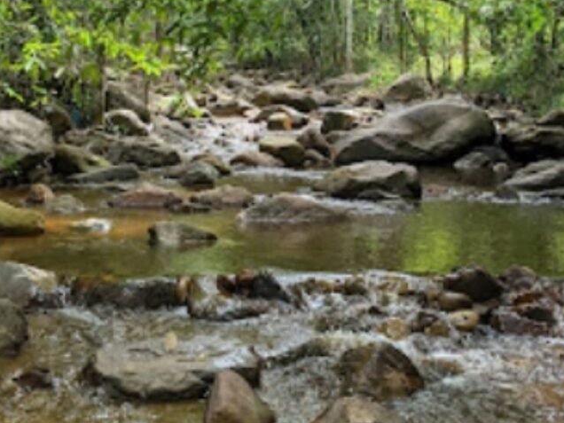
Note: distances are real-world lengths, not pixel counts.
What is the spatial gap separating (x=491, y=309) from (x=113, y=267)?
3.31 meters

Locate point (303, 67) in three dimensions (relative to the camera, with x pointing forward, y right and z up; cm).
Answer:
(3483, 90, 596)

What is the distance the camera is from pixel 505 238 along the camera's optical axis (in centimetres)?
901

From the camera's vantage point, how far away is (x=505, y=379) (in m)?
5.04

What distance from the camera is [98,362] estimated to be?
483 cm

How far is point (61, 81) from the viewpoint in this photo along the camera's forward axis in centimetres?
1372

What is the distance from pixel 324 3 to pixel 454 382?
27.2m

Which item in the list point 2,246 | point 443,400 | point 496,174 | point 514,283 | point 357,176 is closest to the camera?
point 443,400

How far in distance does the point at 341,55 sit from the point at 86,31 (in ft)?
92.7

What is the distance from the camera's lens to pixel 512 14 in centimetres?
657

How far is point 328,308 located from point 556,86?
13.3 m

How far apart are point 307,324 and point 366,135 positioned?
896 cm

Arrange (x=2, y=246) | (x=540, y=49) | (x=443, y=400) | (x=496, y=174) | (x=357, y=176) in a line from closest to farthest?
(x=443, y=400), (x=2, y=246), (x=357, y=176), (x=496, y=174), (x=540, y=49)

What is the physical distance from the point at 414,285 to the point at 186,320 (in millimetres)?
1905

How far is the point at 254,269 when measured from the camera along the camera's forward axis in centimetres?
731

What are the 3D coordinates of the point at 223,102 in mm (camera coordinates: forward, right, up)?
(23370, -1622, 3042)

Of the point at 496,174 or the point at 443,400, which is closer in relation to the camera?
the point at 443,400

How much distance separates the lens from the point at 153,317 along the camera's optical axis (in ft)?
20.4

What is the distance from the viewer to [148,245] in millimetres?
8469

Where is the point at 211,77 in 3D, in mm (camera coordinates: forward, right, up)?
(3834, -323, 613)

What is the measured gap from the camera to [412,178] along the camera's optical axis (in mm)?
11739

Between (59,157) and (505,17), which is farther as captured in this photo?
(59,157)

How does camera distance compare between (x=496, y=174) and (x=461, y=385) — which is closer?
(x=461, y=385)
